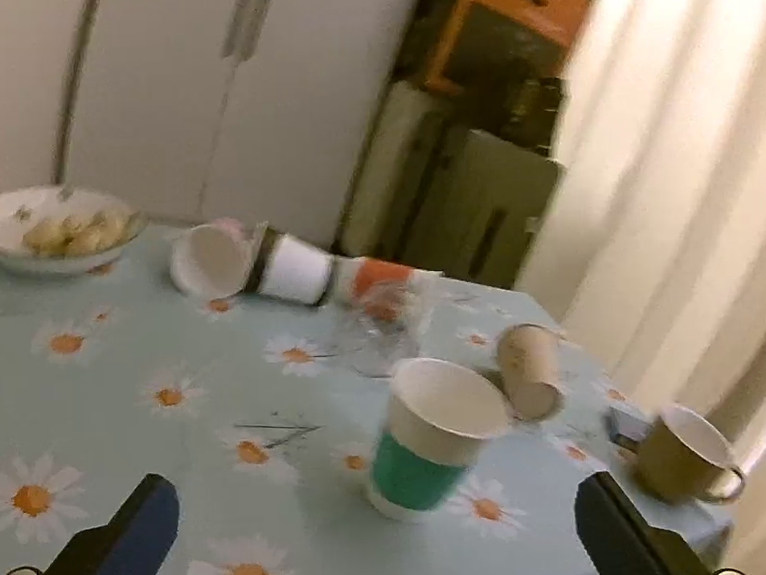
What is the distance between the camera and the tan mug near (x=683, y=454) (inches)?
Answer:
15.3in
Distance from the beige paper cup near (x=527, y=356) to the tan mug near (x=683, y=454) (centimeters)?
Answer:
18.2cm
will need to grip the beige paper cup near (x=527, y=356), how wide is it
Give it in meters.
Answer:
0.057m
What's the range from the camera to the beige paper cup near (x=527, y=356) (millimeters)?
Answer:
470mm
